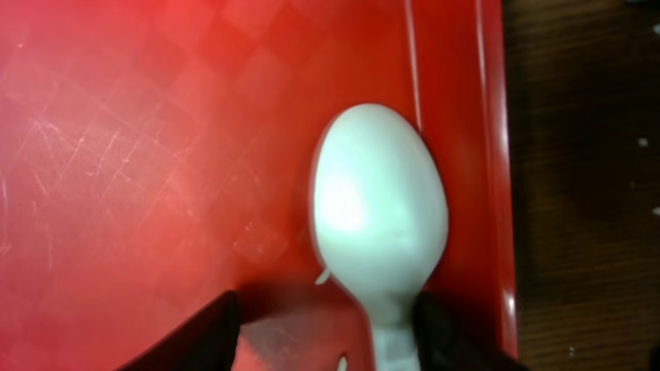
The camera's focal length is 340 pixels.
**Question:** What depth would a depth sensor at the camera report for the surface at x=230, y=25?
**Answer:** ~3.4 inches

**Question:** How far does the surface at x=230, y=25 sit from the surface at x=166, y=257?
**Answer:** ~2.6 inches

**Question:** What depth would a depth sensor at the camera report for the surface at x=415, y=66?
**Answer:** ~3.4 inches

